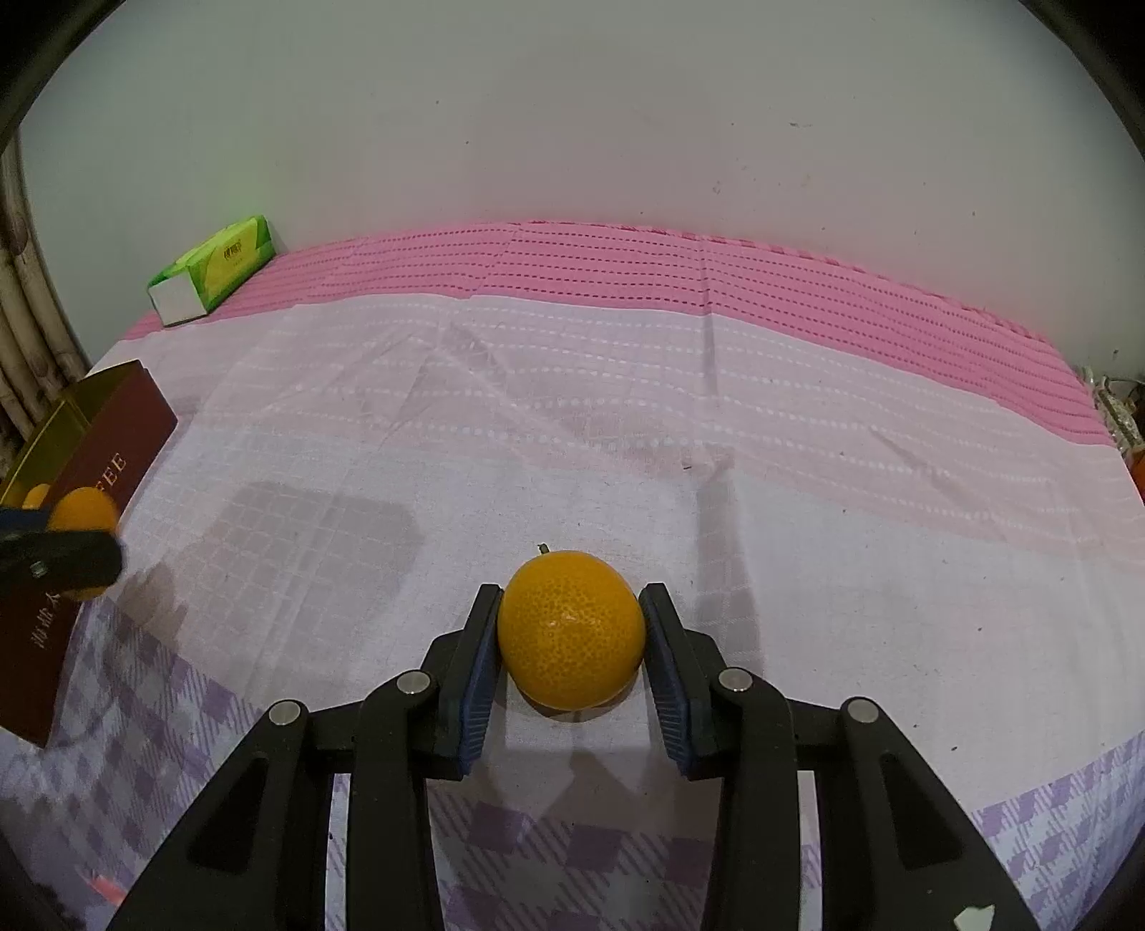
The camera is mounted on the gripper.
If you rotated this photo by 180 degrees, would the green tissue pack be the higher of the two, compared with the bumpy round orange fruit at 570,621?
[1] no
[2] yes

1

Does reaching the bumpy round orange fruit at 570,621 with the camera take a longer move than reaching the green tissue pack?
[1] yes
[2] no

2

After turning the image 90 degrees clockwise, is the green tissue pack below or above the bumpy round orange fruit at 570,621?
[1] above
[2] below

1

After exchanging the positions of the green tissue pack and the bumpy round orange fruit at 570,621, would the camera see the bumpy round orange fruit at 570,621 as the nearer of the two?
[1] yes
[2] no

2

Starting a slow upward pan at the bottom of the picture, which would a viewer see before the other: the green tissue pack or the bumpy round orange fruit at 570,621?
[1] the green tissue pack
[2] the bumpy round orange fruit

2

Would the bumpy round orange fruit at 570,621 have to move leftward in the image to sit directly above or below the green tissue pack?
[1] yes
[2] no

1

